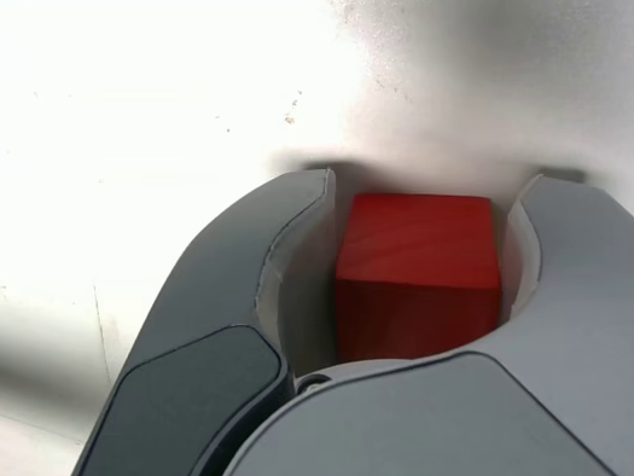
| distant one of the surface at 436,180, the red cube at pixel 419,274 | The surface at 436,180 |
| measured distance the surface at 318,475 to the red cube at pixel 419,274 | 66 mm |
| lens-to-surface at 496,150 distance | 126 mm |
| camera-to-surface at 406,59 distance | 118 mm |
| the surface at 318,475 depth value | 52 mm |
| camera depth of the surface at 436,295 | 109 mm |
